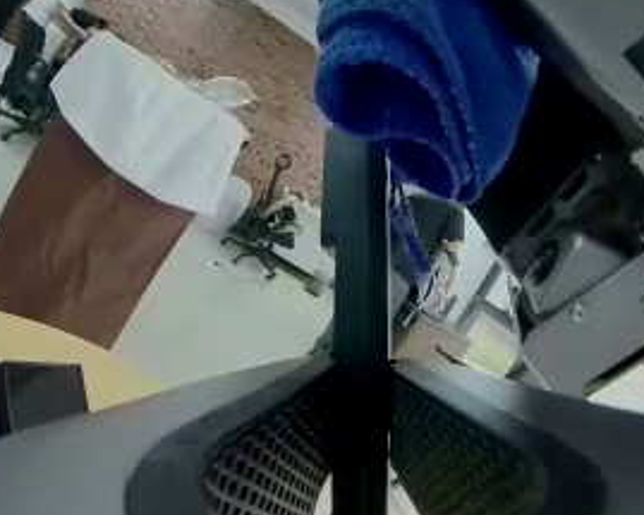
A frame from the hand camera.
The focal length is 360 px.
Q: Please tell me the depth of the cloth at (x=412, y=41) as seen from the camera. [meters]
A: 0.090 metres
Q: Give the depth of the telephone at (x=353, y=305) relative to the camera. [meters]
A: 0.098 metres
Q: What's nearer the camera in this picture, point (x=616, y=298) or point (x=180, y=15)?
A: point (x=616, y=298)
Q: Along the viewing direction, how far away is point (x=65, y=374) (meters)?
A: 0.284 metres
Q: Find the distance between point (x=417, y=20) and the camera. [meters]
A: 0.087 metres
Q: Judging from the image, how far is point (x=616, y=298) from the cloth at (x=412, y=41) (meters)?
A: 0.110 metres
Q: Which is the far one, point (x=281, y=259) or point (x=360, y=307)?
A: point (x=281, y=259)
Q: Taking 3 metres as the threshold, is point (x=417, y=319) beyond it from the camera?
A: no
